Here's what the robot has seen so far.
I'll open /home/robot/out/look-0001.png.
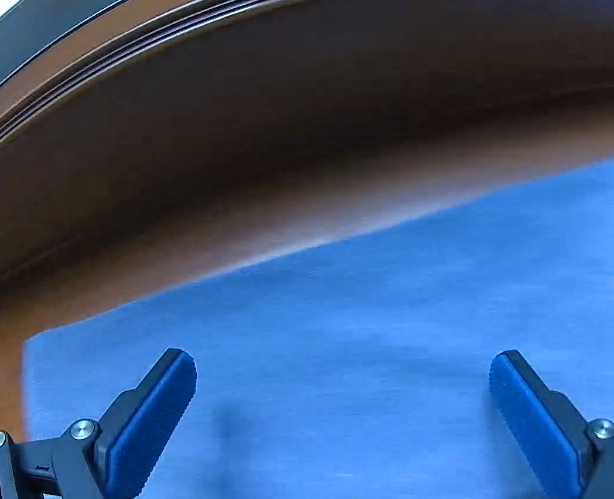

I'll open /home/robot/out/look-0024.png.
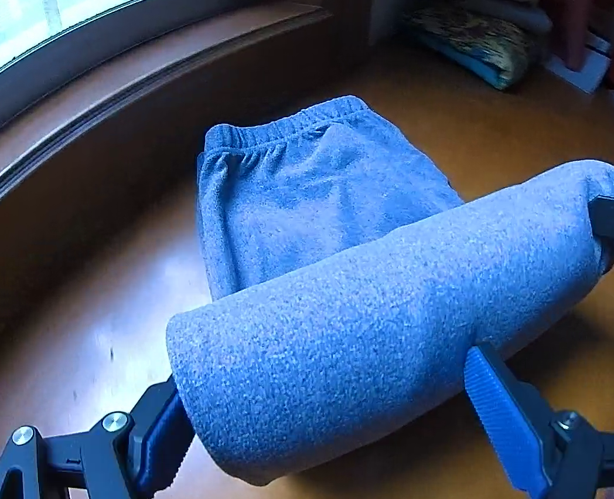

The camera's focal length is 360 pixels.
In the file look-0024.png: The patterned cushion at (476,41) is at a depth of 40 cm.
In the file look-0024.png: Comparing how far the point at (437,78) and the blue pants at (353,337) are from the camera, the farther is the point at (437,78).
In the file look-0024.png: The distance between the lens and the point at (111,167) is 24 cm.
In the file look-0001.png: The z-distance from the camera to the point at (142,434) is 8 cm.
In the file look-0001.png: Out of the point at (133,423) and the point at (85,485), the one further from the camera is the point at (133,423).
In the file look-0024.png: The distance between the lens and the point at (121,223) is 25 cm.
